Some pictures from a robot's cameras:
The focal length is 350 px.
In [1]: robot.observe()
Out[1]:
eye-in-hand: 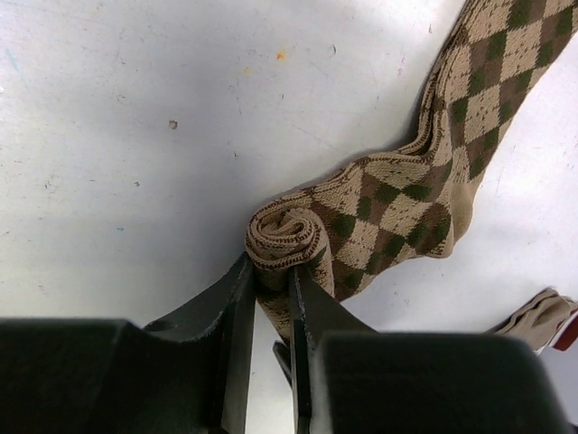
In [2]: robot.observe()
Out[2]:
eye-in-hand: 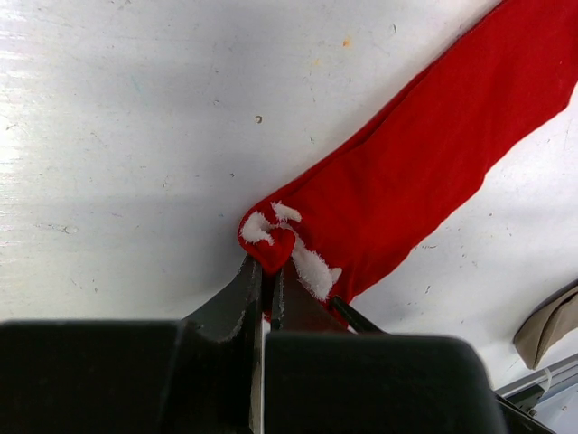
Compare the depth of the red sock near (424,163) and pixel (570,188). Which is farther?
pixel (570,188)

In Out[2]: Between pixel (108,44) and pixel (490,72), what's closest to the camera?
pixel (108,44)

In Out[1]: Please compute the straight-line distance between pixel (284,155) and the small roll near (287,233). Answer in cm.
about 3.1 cm

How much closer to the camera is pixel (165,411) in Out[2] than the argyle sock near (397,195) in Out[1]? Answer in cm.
13.3 cm

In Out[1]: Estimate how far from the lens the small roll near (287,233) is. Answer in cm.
about 13.8 cm

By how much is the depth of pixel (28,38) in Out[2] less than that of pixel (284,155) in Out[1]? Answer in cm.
4.9 cm

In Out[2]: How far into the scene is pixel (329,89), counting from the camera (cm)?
about 13.6 cm

